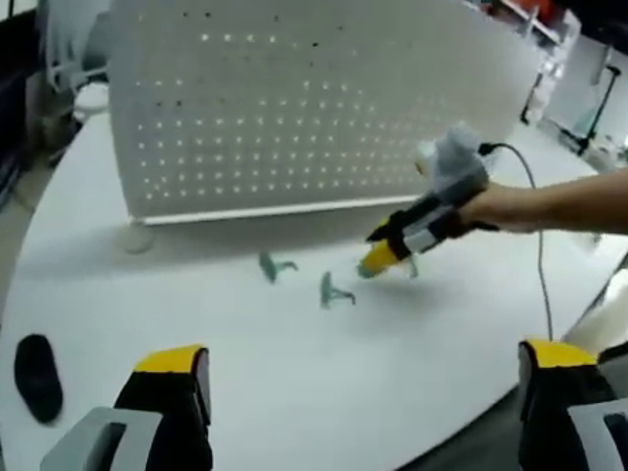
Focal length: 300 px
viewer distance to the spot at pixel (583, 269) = 48.0 cm
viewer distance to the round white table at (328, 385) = 28.3 cm
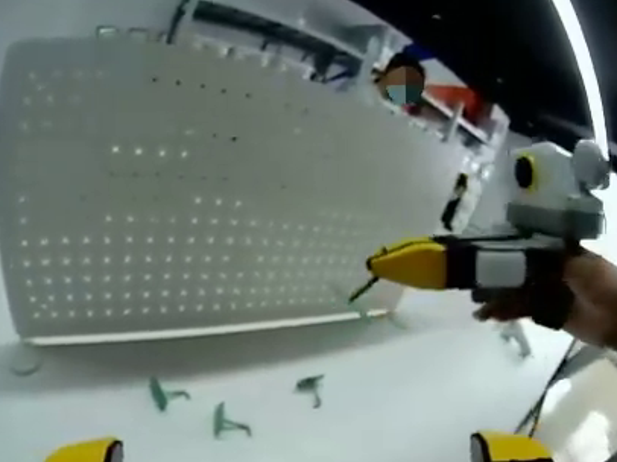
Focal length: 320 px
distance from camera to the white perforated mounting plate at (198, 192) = 35.2 cm
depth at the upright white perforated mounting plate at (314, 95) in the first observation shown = 34.8 cm
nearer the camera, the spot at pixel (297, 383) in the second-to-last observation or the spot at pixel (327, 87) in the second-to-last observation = The spot at pixel (297, 383) in the second-to-last observation
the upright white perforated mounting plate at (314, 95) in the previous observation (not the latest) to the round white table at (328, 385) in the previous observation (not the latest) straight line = 33.5 cm
